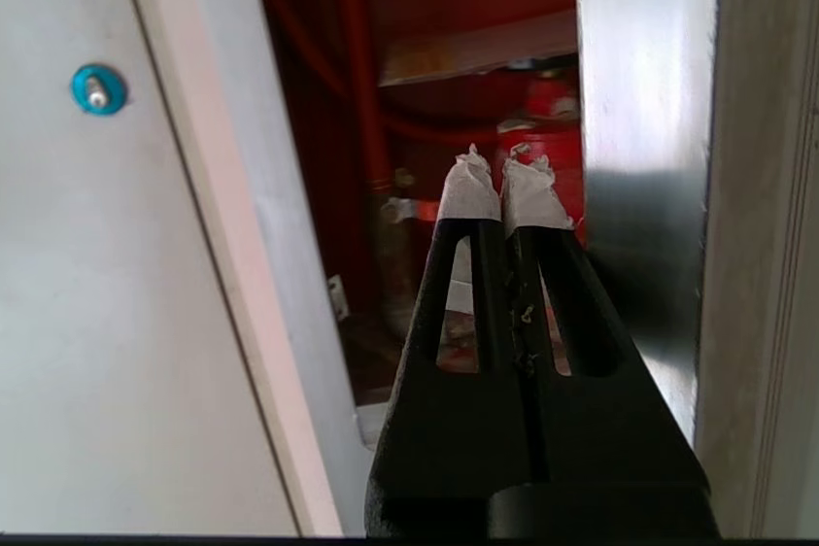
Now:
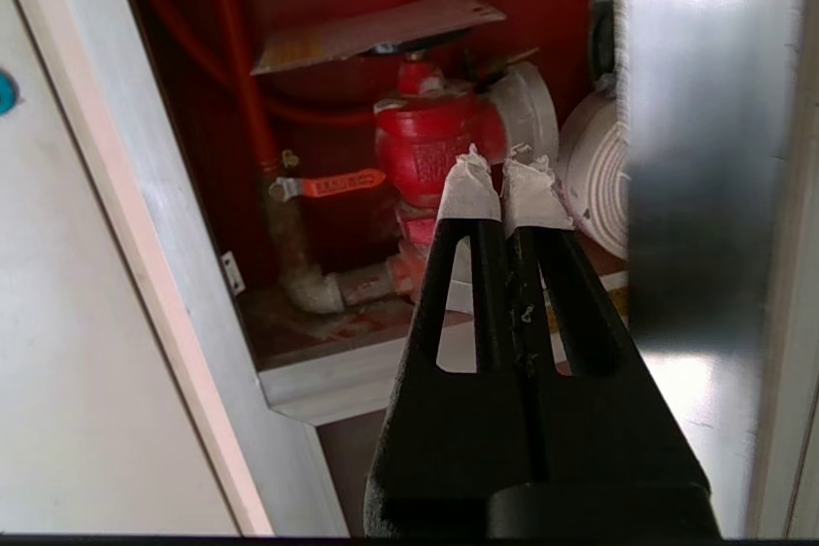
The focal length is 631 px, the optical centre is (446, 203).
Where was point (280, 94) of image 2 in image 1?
[402, 110]
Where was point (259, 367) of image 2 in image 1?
[358, 401]
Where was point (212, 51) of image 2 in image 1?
[331, 59]
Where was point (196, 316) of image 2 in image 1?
[298, 342]
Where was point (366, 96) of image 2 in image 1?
[492, 115]
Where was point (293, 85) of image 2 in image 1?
[410, 98]
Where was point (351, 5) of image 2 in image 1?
[477, 16]
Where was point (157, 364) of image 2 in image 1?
[240, 379]
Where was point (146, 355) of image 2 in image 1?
[229, 368]
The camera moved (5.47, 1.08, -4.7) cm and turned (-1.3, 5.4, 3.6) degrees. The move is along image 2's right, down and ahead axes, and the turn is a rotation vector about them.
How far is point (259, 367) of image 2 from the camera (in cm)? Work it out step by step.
In image 1: (358, 401)
Lens distortion: small
Without the rotation = (358, 401) rotated by (1.3, -5.4, -3.6) degrees = (310, 396)
Disparity in x = 310 - 259 = 51 px
Pixels from centre = 310 - 446 = -136 px
Depth = (focal length * move right - pixels from centre * move ahead) / disparity = (631 * 5.47 - (-136) * (-4.7)) / 51 = (3451.57 - 639.2) / 51 = 2812.37 / 51 = 55.1 cm
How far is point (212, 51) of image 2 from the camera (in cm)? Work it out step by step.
In image 1: (331, 59)
Lens distortion: small
Without the rotation = (331, 59) rotated by (1.3, -5.4, -3.6) degrees = (258, 50)
Disparity in x = 258 - 212 = 46 px
Pixels from centre = 258 - 446 = -188 px
Depth = (focal length * move right - pixels from centre * move ahead) / disparity = (631 * 5.47 - (-188) * (-4.7)) / 46 = (3451.57 - 883.6) / 46 = 2567.97 / 46 = 55.8 cm
